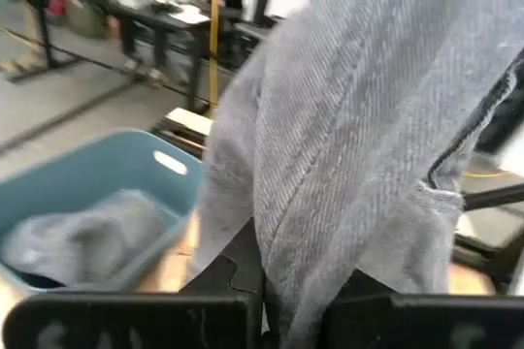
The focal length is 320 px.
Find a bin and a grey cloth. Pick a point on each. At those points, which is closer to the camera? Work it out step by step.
Bin: pixel (128, 161), depth ≈ 52.2 cm
Grey cloth: pixel (74, 248), depth ≈ 33.4 cm
Depths: 33.4 < 52.2
Closer to the camera: grey cloth
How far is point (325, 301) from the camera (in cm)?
5.6
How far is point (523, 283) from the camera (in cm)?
50.6
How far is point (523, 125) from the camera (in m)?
2.705
